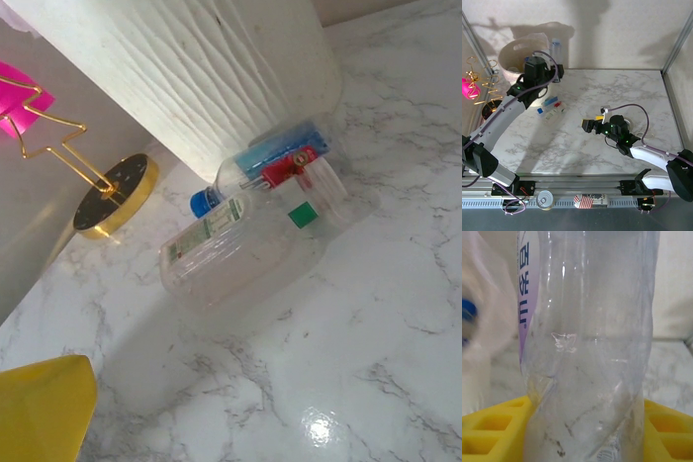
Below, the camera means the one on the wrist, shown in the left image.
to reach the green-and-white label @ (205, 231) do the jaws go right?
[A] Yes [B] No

B

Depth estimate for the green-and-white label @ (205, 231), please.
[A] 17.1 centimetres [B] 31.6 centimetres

B

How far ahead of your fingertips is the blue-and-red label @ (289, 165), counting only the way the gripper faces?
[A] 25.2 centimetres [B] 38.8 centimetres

A

